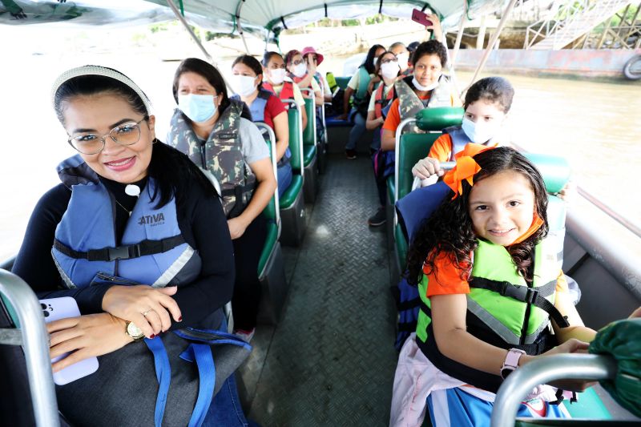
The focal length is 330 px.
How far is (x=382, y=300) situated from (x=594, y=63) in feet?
55.2

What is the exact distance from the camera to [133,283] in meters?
1.09

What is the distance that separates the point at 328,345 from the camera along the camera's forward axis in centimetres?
204

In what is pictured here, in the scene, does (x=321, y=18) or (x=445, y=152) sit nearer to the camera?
(x=445, y=152)

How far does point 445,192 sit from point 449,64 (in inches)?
91.0

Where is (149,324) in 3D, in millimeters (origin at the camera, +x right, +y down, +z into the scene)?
(-509, 329, 983)

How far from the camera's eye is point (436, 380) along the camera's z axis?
118cm

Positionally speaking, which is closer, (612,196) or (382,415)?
(382,415)

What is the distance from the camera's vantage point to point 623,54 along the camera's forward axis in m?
12.4

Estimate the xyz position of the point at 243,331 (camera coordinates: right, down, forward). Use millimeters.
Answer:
(-476, 726, 2037)

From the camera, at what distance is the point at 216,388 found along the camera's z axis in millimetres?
1062

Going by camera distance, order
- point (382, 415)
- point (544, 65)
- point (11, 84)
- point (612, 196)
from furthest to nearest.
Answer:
point (544, 65) → point (11, 84) → point (612, 196) → point (382, 415)

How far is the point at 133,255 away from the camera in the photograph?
3.56ft

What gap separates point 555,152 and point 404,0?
3.53m

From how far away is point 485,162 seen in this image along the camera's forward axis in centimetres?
111

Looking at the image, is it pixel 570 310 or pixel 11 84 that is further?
pixel 11 84

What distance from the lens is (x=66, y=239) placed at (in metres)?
1.06

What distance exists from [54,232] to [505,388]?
131 centimetres

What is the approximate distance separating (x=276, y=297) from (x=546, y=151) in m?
5.31

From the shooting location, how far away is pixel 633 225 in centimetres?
188

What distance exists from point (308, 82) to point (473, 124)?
3.67m

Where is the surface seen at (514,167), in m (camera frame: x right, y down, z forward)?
(0.64, -0.15, 1.08)

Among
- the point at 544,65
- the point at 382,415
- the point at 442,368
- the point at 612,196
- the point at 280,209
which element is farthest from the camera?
the point at 544,65
